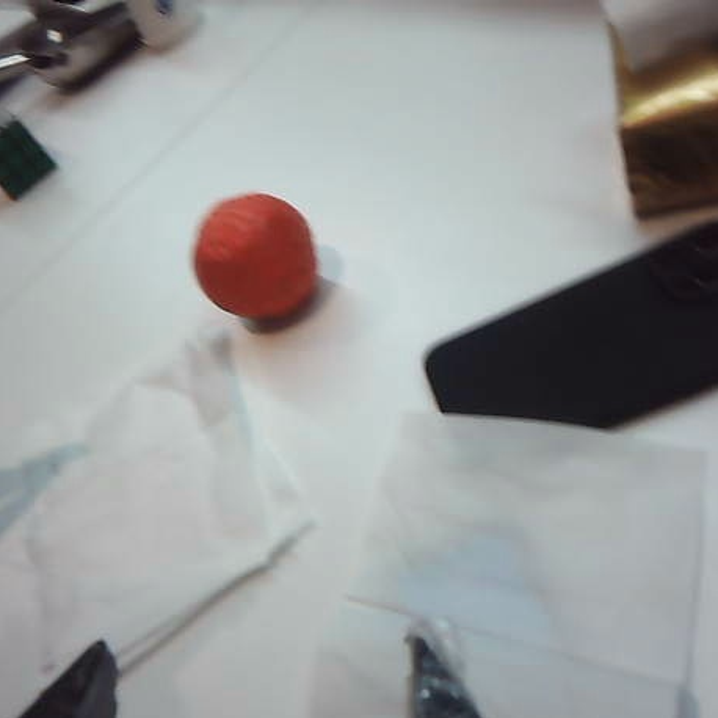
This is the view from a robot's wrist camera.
Measured sideways from the fingers, the position of the red ball is 0.041m to the left.
The forward distance from the fingertips along the tool axis to the red ball is 0.310m.
